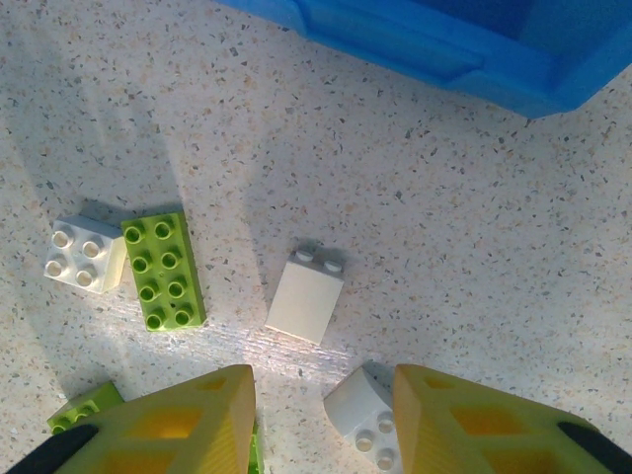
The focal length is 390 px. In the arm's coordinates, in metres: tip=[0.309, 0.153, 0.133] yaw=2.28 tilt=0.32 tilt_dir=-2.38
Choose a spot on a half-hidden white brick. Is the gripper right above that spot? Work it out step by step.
Half-hidden white brick: at (308, 291)
Spot straight below the gripper: (326, 279)
Offset right in the picture ≈ -0.009 m
Offset up in the picture ≈ -0.006 m
Picture right, in the arm's axes = (cos(yaw), sin(yaw)) = (cos(2.28), sin(2.28)) = (-0.651, 0.759)
Picture up, in the arm's axes = (-sin(yaw), cos(yaw)) = (-0.759, -0.651)
Move = offset right × picture right + offset up × picture up = -0.009 × (-0.651, 0.759) + (-0.006) × (-0.759, -0.651) = (0.010, -0.003) m
New position = tip + move = (0.309, 0.153) + (0.010, -0.003) = (0.319, 0.150) m
Length of the move = √(0.010² + (-0.003)²) = 0.010 m
Lined up (within 0.02 m)? 0.010 < 0.02, so yes
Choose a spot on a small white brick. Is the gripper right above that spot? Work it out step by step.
Small white brick: at (86, 252)
Spot straight below the gripper: (326, 279)
Offset right in the picture ≈ -0.120 m
Offset up in the picture ≈ 0.016 m
Picture right, in the arm's axes = (cos(yaw), sin(yaw)) = (cos(2.28), sin(2.28)) = (-0.651, 0.759)
Picture up, in the arm's axes = (-sin(yaw), cos(yaw)) = (-0.759, -0.651)
Move = offset right × picture right + offset up × picture up = -0.120 × (-0.651, 0.759) + 0.016 × (-0.759, -0.651) = (0.066, -0.101) m
New position = tip + move = (0.309, 0.153) + (0.066, -0.101) = (0.375, 0.052) m
Length of the move = √(0.066² + (-0.101)²) = 0.121 m
Lined up (within 0.02 m)? 0.121 ≥ 0.02, so no
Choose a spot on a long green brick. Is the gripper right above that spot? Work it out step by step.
Long green brick: at (156, 239)
Spot straight below the gripper: (326, 279)
Offset right in the picture ≈ -0.089 m
Offset up in the picture ≈ 0.021 m
Picture right, in the arm's axes = (cos(yaw), sin(yaw)) = (cos(2.28), sin(2.28)) = (-0.651, 0.759)
Picture up, in the arm's axes = (-sin(yaw), cos(yaw)) = (-0.759, -0.651)
Move = offset right × picture right + offset up × picture up = -0.089 × (-0.651, 0.759) + 0.021 × (-0.759, -0.651) = (0.042, -0.081) m
New position = tip + move = (0.309, 0.153) + (0.042, -0.081) = (0.351, 0.072) m
Length of the move = √(0.042² + (-0.081)²) = 0.091 m
Lined up (within 0.02 m)? 0.091 ≥ 0.02, so no
